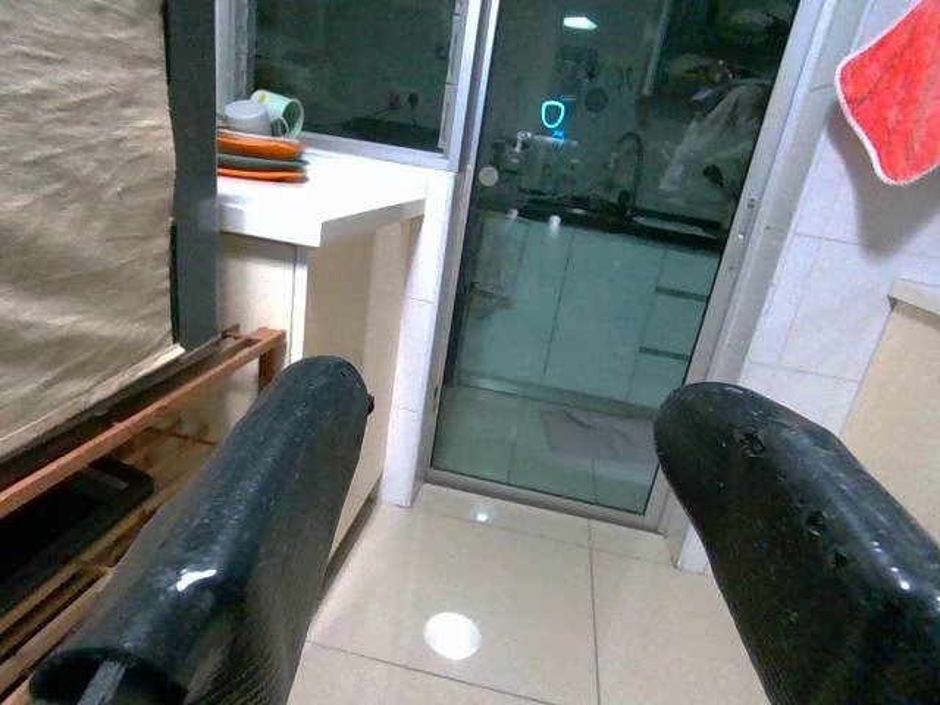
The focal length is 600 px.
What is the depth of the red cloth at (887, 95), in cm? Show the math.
Actual span: about 24.1 cm
Edges: (887, 30), (887, 182)
Apparent span = 182 - 30 = 152 px
Depth = focal length * actual span / apparent span = 600 * 24.1 / 152 = 95.1 cm
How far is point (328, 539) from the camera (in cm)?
8.1
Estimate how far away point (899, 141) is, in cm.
94.9
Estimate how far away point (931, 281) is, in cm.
103.7
